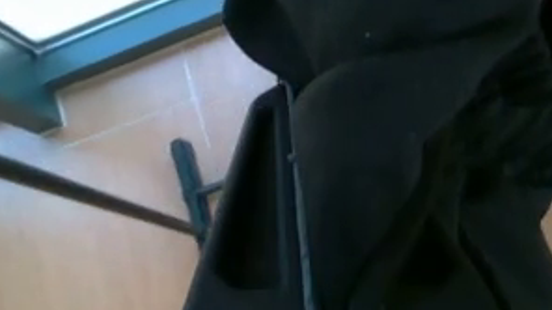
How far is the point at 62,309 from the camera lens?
1.287 metres

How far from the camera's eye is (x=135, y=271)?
1273 millimetres

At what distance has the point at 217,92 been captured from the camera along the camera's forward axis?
132.5cm

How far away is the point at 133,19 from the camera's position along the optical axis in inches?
52.74

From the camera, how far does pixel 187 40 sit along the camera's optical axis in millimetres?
1370

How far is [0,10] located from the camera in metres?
1.203

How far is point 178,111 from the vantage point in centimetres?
133.3

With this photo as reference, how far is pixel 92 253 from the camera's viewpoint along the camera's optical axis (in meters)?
1.305

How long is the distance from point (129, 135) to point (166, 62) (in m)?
0.184

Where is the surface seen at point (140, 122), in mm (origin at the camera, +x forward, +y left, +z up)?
(1347, 301, 74)

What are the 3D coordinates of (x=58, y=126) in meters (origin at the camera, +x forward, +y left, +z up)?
(1.391, 0.500, 0.068)

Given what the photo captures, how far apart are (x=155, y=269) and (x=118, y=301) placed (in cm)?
10.2

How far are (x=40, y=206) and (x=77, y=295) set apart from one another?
0.224 m

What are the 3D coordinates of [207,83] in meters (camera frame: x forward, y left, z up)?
(1.335, 0.151, 0.159)

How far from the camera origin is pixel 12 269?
1337 millimetres
